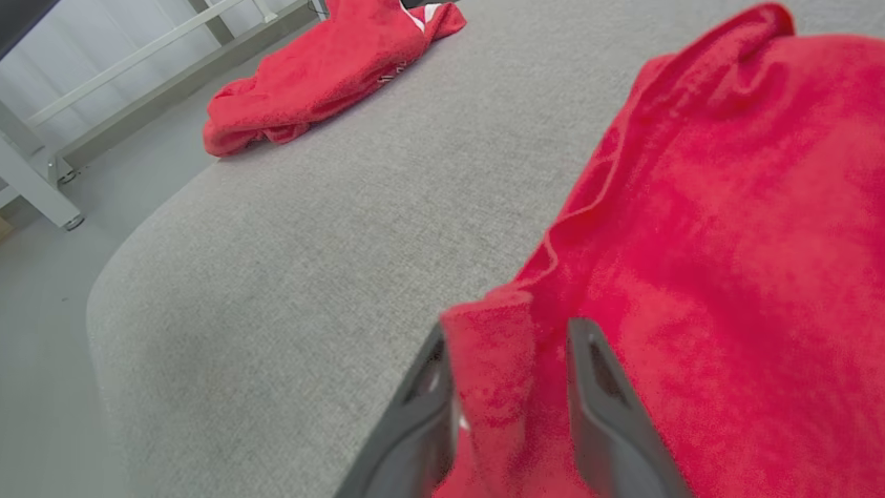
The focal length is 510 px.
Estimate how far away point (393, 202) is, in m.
0.243
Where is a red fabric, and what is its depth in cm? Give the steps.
Location: (349, 55)
Edges: (204, 146), (400, 4)
Apparent size = √((400 - 204)² + (146 - 4)²) = 242 px
Real size ≈ 18.2 cm
Depth = focal length × real size / apparent size = 510 × 18.2 / 242 = 38.4 cm
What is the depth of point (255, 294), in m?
0.243
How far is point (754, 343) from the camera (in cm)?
10.0
